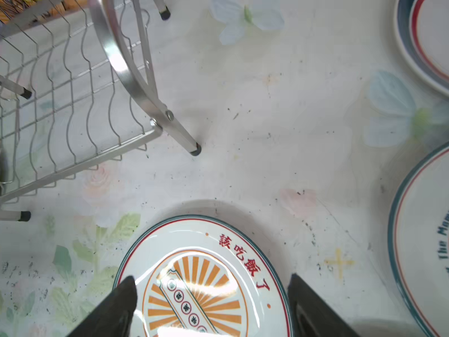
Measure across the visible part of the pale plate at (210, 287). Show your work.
Real size ≈ 18.7 cm
Edge pixels: (116, 276), (277, 276)
Apparent size = 277 - 116 = 161 px
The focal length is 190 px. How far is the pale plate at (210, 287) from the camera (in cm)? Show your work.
Depth = focal length × real size / apparent size = 190 × 18.7 / 161 = 22.1 cm
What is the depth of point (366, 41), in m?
0.22
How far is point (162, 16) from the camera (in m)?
0.31
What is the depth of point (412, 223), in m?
0.18
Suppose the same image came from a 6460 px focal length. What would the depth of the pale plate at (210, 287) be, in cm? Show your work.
Depth = focal length × real size / apparent size = 6460 × 18.7 / 161 = 750.3 cm
